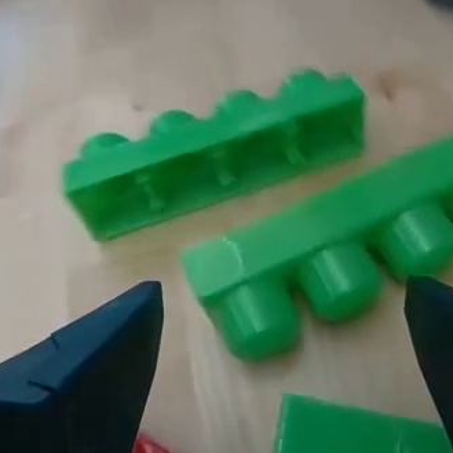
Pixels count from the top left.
Operator: Does moving the small green block seen at (335, 438) a short way to the left in the image take it farther from the long green block seen at (203, 160)?
(A) yes
(B) no
Robot: B
Operator: A sideways reach starts at the long green block seen at (203, 160) and ends at the small green block seen at (335, 438). Which image direction is that, right or left?
(A) left
(B) right
Robot: B
Operator: If the two objects were actually the same size, which would look smaller in the image, the small green block seen at (335, 438) or the long green block seen at (203, 160)?
(A) the small green block
(B) the long green block
Robot: B
